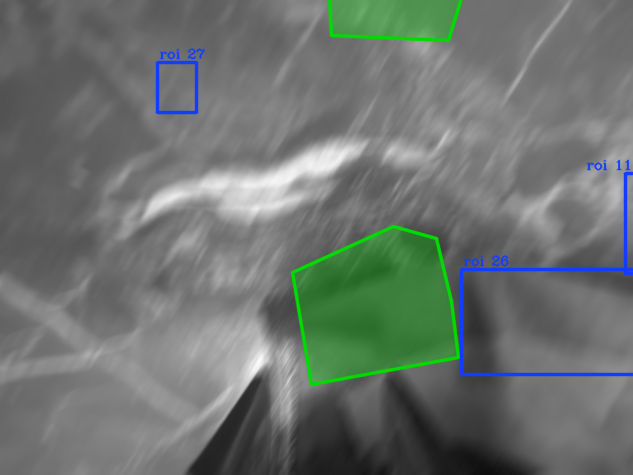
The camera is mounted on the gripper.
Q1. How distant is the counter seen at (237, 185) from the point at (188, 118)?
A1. Approximately 1.1 in.

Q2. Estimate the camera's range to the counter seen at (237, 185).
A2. The counter seen at (237, 185) sits about 4.0 in away.

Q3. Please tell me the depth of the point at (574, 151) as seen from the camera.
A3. About 3.6 in from the camera.

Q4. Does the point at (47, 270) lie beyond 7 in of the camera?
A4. no

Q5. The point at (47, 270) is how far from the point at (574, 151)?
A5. It's about 8.3 in.

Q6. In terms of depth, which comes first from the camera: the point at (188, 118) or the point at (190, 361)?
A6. It looks like the point at (188, 118) is nearer.

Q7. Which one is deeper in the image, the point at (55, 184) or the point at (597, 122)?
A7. Probably the point at (55, 184).

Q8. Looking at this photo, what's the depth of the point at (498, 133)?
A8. Depth: 3.6 in.

